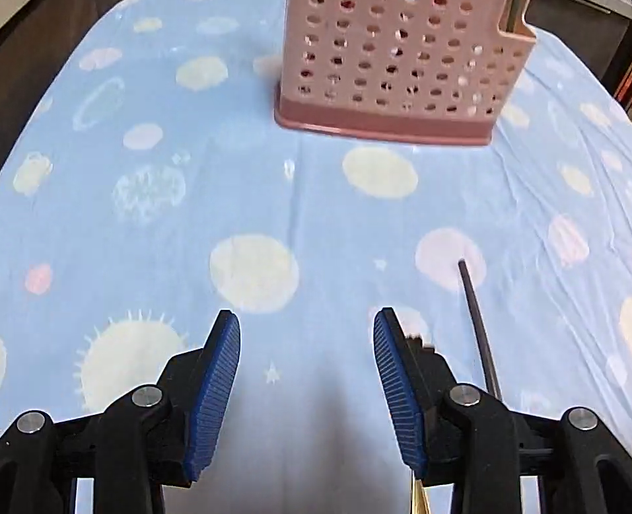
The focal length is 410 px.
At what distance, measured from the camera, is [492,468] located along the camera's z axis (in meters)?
0.060

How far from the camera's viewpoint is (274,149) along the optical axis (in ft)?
0.917

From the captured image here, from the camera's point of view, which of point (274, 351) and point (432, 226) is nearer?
point (274, 351)

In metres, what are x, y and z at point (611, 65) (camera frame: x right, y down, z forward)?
(0.869, -0.520, 0.847)

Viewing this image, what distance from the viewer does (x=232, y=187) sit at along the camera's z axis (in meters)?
0.257

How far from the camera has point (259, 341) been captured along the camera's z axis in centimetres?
20.6

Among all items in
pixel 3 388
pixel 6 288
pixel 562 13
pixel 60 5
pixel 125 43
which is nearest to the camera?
pixel 3 388

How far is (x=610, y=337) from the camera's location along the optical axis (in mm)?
229

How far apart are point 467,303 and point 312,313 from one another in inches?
3.70

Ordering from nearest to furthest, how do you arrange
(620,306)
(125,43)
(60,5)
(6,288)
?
(6,288) → (620,306) → (125,43) → (60,5)

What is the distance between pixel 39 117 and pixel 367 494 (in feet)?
1.179

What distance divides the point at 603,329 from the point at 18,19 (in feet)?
2.376

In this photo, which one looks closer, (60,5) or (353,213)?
(353,213)

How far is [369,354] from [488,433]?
142mm

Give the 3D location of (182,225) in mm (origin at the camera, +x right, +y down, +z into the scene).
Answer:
(-81, -18, 236)

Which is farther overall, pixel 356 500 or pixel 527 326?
pixel 527 326

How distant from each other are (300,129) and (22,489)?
0.930 feet

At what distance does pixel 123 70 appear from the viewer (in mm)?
315

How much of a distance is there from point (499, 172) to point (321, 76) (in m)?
0.161

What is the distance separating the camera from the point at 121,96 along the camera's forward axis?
0.295 metres

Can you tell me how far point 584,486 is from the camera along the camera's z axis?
51 millimetres

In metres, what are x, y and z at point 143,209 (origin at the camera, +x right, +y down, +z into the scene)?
(-0.109, -0.028, 0.239)

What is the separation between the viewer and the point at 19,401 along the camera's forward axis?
0.164 meters
